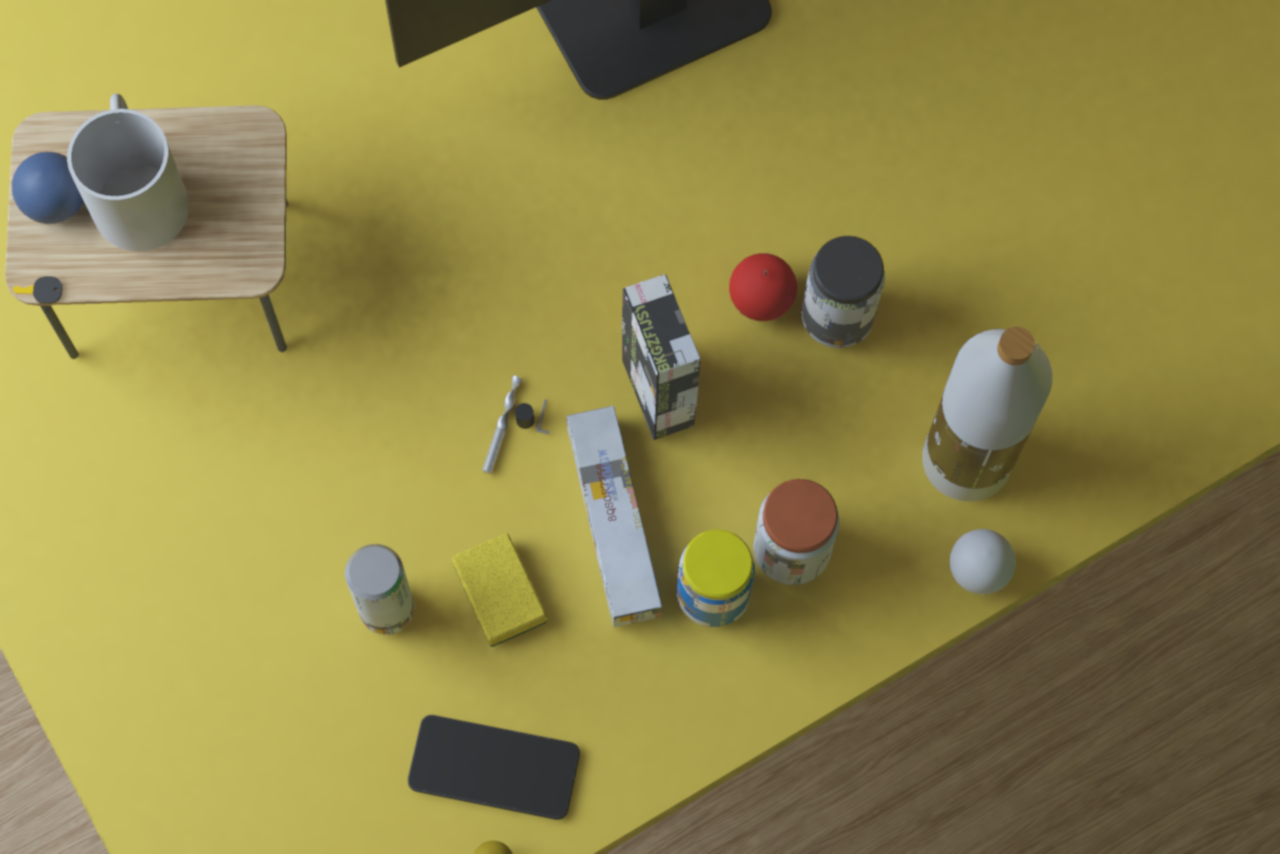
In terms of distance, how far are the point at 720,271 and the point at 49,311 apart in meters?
0.657

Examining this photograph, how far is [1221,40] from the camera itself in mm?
2525

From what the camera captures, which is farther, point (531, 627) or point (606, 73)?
point (606, 73)

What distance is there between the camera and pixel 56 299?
221.5 cm

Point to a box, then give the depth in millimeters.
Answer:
[614, 516], 2305 millimeters

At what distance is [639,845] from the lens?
3086mm

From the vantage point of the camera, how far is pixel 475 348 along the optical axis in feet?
7.880

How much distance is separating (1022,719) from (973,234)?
91.8cm

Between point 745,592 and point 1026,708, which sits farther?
point 1026,708

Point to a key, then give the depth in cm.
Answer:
(43, 290), 221.8 cm

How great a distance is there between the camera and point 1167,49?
252.1cm

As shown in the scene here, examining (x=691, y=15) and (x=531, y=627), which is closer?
(x=531, y=627)

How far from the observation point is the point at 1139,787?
3118 mm

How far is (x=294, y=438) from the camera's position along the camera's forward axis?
93.25 inches

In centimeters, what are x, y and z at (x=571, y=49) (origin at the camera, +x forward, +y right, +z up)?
(250.2, -7.1, 39.1)

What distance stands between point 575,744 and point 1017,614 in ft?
3.562

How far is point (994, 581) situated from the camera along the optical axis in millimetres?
2277

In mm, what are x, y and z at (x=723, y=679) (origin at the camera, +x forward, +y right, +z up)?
(2293, 79, -239)

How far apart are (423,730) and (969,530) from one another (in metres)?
0.559
